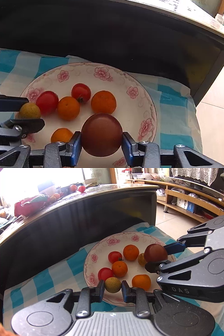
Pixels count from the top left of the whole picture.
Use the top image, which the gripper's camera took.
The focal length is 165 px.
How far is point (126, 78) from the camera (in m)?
0.241
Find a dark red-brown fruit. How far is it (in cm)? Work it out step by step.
Pixel: (102, 134)
Endpoints: (102, 112), (102, 157)
Size in pixels = 157 - 112 = 45 px
Real size ≈ 3.6 cm
Depth = focal length × real size / size in pixels = 165 × 3.6 / 45 = 13.2 cm
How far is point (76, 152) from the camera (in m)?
0.104
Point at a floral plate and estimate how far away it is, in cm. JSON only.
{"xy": [144, 104], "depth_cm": 21.6}
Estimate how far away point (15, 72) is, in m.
0.271
